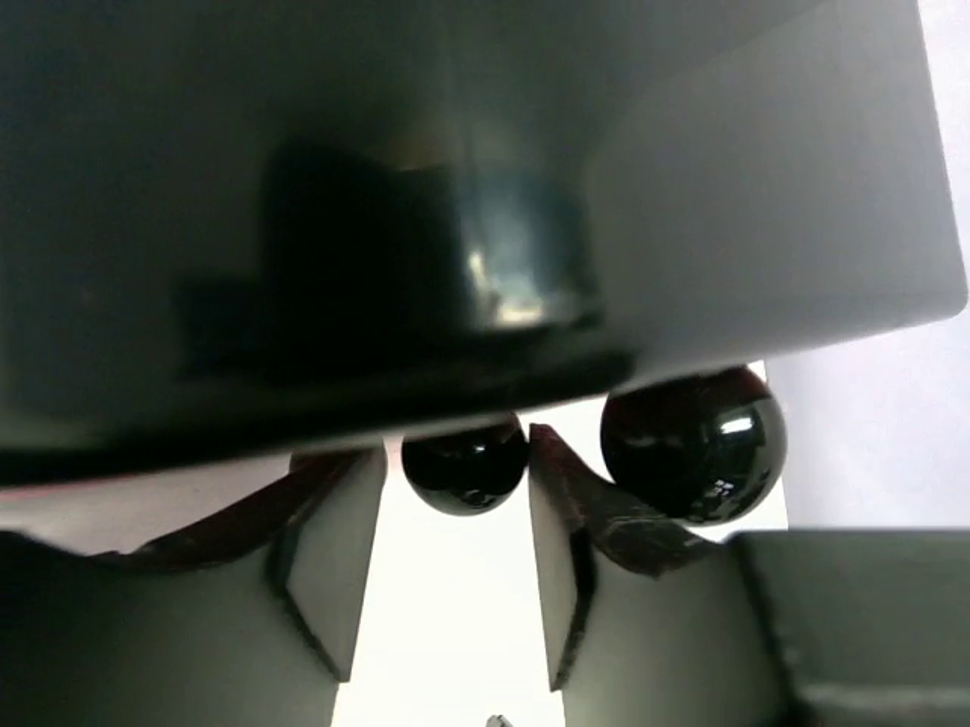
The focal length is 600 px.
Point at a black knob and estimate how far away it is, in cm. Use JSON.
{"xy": [694, 446], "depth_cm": 9.8}
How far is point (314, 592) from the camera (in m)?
0.091
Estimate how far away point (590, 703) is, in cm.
7.7
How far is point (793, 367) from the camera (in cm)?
55.3
